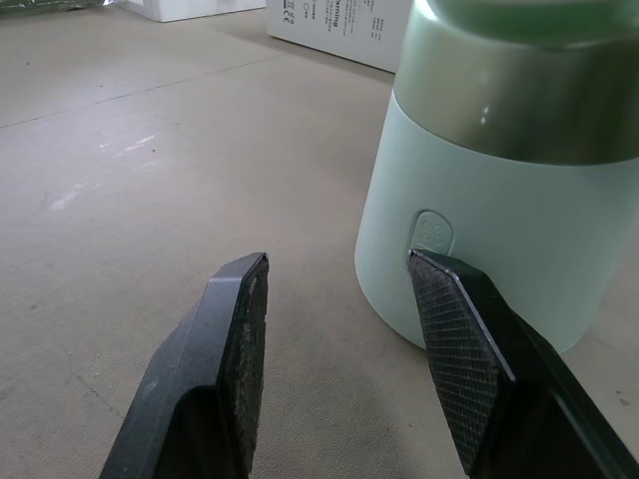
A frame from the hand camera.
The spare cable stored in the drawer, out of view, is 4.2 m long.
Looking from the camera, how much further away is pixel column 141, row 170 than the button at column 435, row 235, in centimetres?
8.3
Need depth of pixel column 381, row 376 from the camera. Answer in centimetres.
11.0
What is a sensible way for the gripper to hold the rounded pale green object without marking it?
Gently, around its sides
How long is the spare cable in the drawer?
4.2 m
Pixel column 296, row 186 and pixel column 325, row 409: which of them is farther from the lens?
pixel column 296, row 186
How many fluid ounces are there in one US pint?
16 fluid ounces
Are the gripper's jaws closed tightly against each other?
No, there is an open gap between the jaws.
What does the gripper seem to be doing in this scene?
Reaching towards a pale green object
